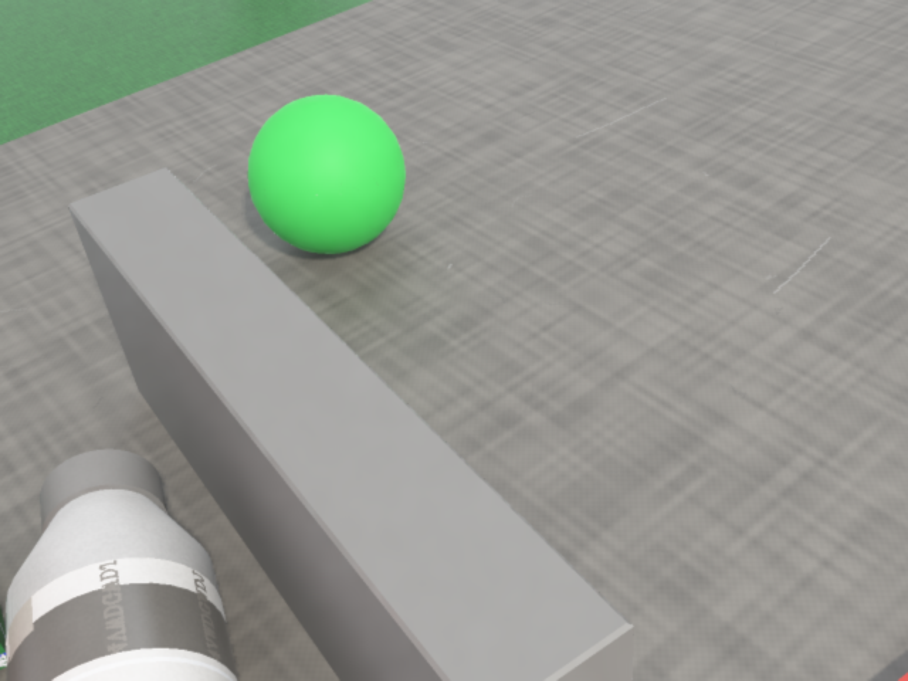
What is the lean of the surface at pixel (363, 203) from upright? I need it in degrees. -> Approximately 1 degree
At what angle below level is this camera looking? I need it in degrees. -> Approximately 39 degrees
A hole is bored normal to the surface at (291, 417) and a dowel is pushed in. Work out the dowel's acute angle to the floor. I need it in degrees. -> Approximately 90 degrees
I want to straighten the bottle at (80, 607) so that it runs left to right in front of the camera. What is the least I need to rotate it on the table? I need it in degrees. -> Approximately 70 degrees
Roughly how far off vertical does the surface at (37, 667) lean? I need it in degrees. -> Approximately 59 degrees
